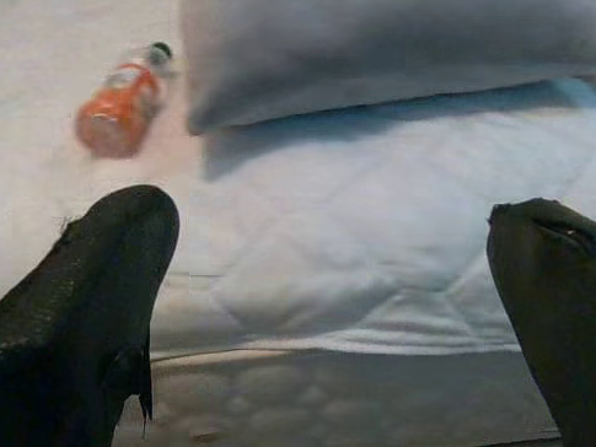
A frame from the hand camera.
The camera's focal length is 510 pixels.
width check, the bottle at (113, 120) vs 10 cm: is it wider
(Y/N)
N

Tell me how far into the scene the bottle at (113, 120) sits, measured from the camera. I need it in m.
About 0.453 m from the camera.

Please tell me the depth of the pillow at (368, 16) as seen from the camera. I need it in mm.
Its depth is about 397 mm.

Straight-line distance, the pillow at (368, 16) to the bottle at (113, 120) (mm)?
~238 mm

